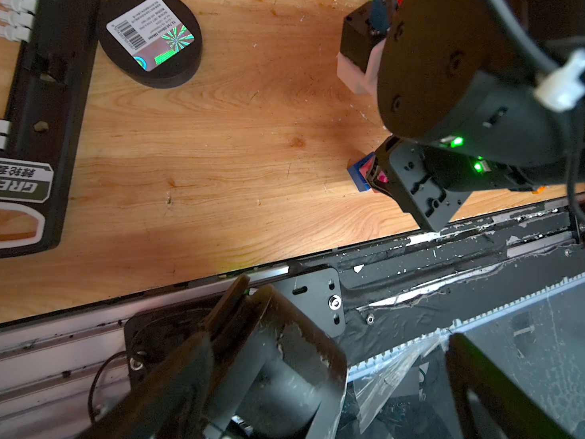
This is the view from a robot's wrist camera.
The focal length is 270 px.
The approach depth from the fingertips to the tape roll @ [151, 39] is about 21 cm.
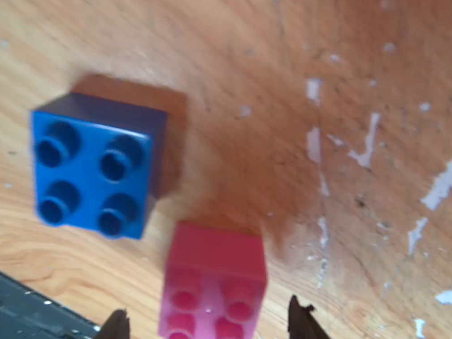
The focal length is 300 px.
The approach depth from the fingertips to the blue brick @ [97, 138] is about 1 cm.
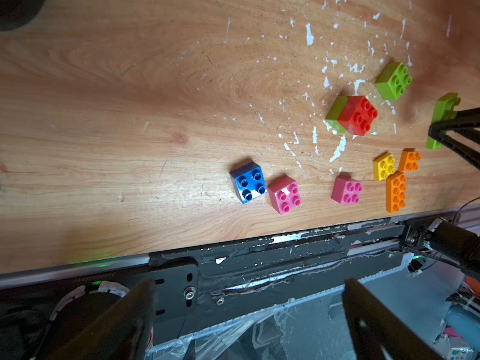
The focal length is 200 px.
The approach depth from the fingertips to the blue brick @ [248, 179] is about 13 cm.
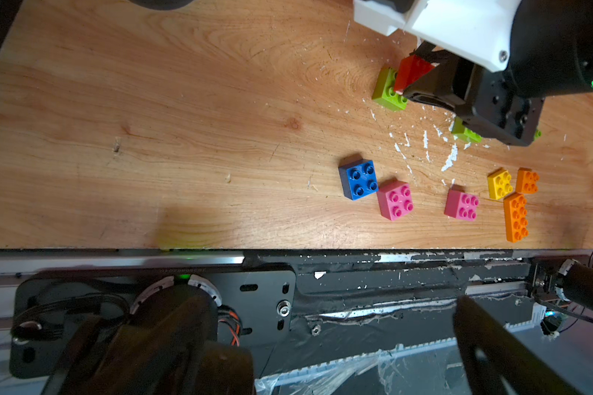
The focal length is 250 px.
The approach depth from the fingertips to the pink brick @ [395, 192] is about 16 cm.
